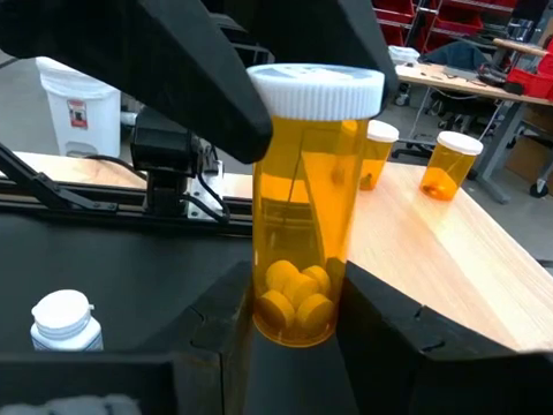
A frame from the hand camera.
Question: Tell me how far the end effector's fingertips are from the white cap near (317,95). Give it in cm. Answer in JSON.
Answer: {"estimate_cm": 5.9}

